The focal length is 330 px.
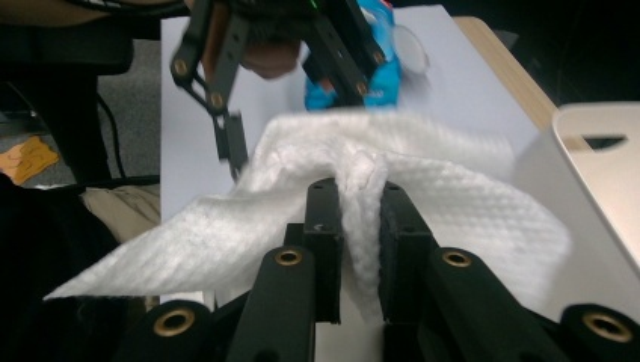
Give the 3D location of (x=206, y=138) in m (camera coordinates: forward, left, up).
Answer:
(0.396, 0.137, 0.052)

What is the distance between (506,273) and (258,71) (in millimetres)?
198

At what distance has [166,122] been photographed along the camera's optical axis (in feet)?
1.314

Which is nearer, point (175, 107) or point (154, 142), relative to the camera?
point (175, 107)

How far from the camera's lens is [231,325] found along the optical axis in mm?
63

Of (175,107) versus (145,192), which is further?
(145,192)

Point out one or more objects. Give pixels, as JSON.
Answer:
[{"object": "white bin", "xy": [596, 187]}, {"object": "white wipe", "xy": [421, 204]}]

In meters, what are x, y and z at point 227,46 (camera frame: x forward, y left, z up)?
(0.164, 0.047, 0.068)

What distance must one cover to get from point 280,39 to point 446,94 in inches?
14.08

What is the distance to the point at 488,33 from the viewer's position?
625 millimetres

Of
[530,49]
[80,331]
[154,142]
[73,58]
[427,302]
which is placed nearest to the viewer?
[427,302]

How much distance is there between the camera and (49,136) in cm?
116.7

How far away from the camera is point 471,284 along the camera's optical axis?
0.060 meters

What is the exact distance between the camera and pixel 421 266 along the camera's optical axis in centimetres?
7.4

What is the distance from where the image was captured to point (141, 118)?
127.0cm

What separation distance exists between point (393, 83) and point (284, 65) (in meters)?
0.213

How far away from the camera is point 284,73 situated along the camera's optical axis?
0.785 ft

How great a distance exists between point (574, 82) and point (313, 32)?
1.716 meters
